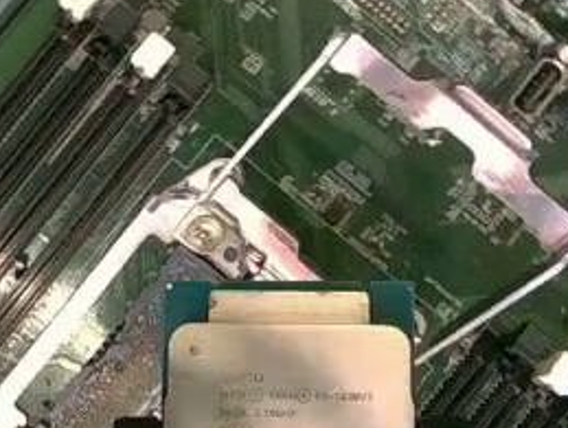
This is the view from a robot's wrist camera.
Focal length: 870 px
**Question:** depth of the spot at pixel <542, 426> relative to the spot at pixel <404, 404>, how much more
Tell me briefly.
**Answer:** My estimate is 6 cm.

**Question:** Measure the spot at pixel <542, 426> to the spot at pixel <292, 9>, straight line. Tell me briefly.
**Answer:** Best guess: 11 cm.

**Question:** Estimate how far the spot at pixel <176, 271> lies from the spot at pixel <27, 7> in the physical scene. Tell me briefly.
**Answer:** Just about 7 cm.

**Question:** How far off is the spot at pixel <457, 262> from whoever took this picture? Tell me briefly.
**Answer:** About 21 cm from the camera.

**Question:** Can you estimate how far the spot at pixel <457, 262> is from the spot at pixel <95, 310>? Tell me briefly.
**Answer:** 9 cm

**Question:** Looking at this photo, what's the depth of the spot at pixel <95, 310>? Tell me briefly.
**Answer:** I'd estimate 21 cm.

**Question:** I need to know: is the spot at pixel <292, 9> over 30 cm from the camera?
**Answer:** No.

